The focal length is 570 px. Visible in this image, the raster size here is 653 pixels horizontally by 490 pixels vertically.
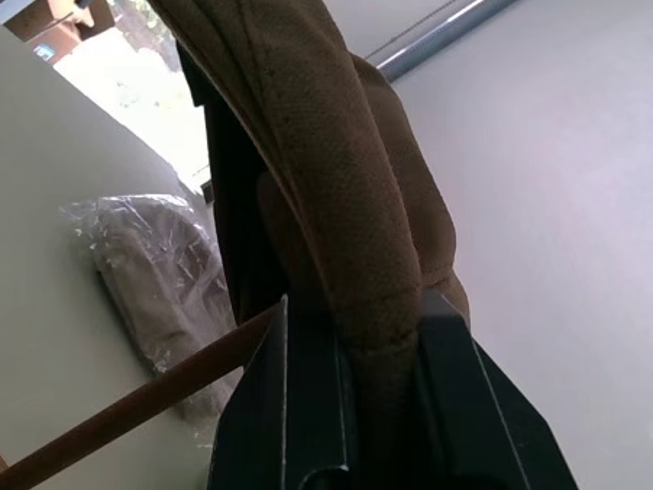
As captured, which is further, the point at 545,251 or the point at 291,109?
the point at 545,251

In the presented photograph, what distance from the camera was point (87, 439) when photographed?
161 mm

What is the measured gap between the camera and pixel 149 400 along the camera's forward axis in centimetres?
14.4

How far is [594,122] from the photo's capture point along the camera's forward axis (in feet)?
2.639

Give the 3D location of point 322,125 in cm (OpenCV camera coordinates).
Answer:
(-0.1, -1.6, 7.6)

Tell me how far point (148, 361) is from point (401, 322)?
440 mm

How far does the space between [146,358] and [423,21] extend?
0.686m

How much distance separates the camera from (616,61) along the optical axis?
2.678 ft

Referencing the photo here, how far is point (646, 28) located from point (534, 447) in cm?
92.4

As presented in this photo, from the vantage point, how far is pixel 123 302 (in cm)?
45.7

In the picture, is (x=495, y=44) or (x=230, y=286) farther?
(x=495, y=44)

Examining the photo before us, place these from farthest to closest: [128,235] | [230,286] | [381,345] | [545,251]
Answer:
[545,251]
[128,235]
[230,286]
[381,345]

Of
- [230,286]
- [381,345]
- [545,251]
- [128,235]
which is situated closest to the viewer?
[381,345]

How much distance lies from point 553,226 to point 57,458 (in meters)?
0.714

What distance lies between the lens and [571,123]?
0.816 meters

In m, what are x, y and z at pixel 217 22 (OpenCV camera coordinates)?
(-0.017, -0.034, 0.088)

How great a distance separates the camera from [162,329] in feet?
1.514

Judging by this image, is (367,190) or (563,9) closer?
(367,190)

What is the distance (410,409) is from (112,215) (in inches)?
17.91

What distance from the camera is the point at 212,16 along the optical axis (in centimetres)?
8.9

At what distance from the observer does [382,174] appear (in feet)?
0.251

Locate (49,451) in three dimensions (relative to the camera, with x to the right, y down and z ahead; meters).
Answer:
(-0.087, 0.065, 0.170)

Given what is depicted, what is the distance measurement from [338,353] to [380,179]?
23mm
